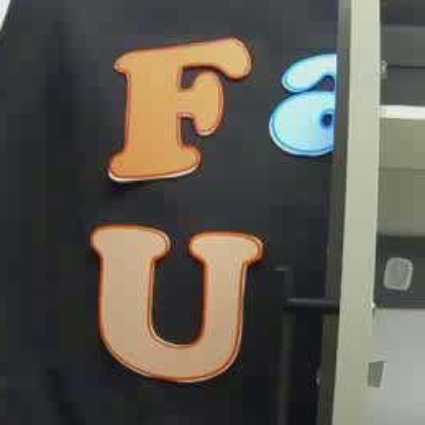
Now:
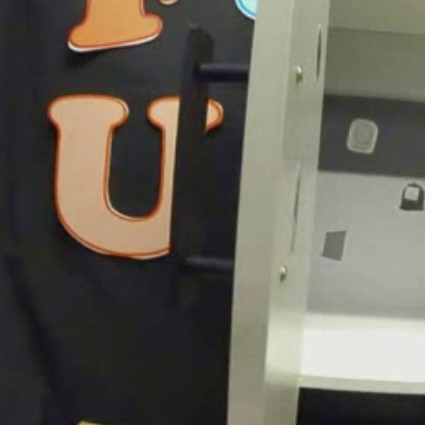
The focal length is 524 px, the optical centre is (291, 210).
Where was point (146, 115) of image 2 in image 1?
[188, 249]
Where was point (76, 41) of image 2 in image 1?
[115, 171]
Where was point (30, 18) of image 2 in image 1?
[68, 142]
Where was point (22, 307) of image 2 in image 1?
[65, 422]
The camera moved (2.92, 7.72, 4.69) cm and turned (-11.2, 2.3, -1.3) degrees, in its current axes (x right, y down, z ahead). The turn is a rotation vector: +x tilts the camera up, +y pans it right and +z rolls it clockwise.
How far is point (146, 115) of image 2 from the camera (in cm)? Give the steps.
In image 1: (188, 249)
Lens distortion: too large to triangulate
Depth ≈ 89.4 cm
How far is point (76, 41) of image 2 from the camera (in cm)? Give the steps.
In image 1: (115, 171)
Lens distortion: too large to triangulate
Depth ≈ 90.4 cm
